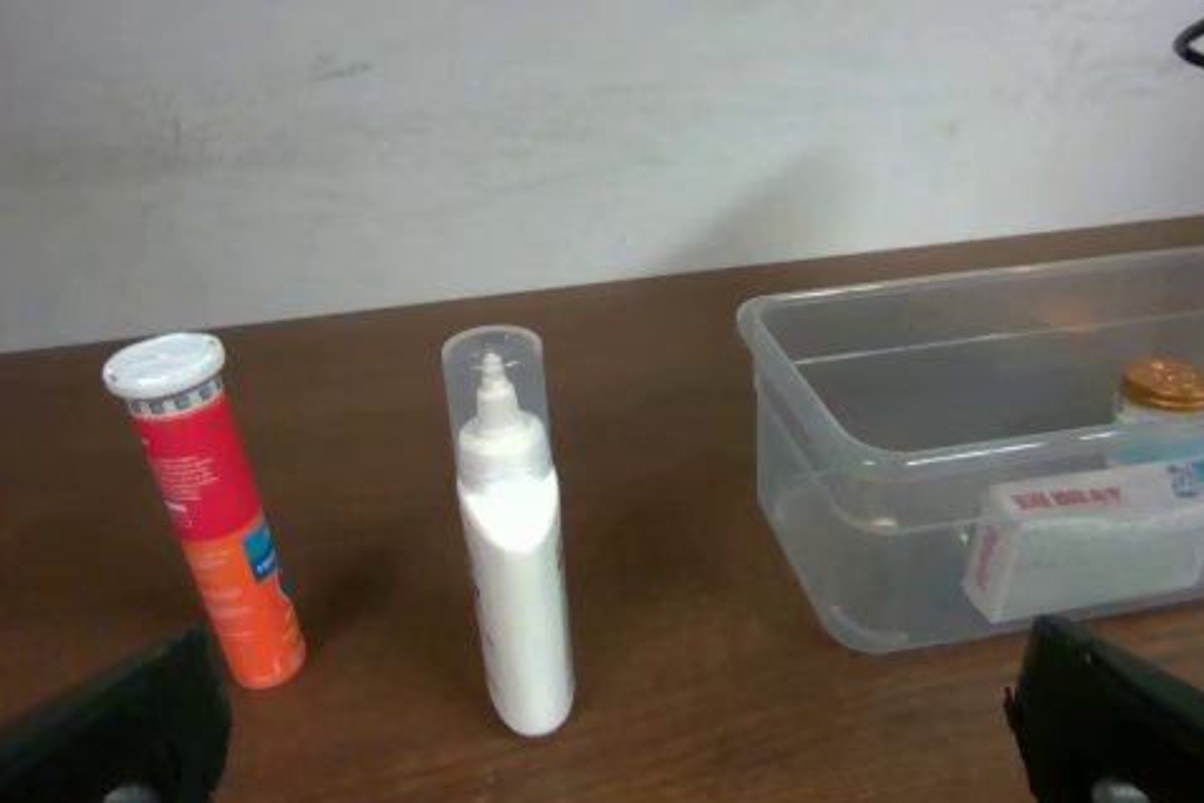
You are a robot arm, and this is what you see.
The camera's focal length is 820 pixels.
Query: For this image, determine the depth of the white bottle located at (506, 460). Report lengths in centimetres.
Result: 24.0 centimetres or so.
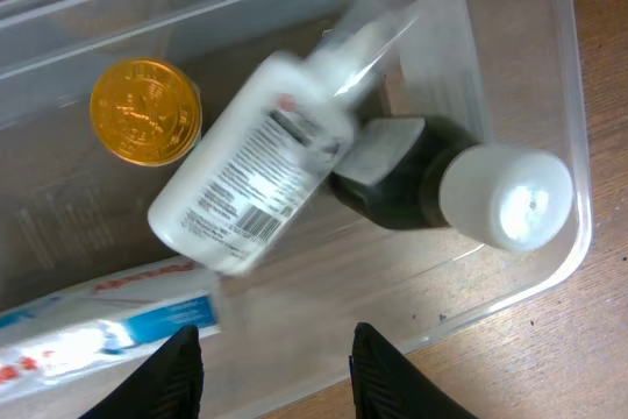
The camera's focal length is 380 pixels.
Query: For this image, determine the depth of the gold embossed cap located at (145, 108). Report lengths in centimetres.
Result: 14.0 centimetres or so.
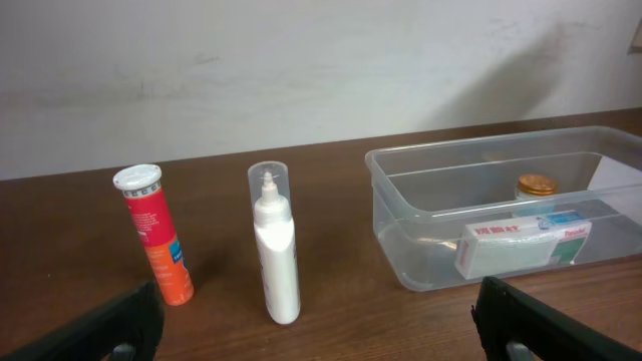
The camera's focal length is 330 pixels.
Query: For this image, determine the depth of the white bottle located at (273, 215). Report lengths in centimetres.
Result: 23.9 centimetres or so.
